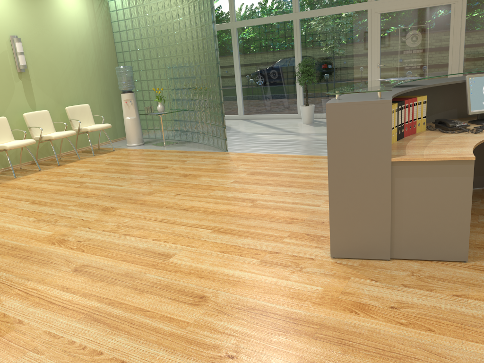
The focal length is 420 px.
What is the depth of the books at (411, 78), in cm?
331.8
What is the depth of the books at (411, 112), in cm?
338.2
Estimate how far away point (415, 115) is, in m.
3.39
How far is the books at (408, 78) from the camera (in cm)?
330.0
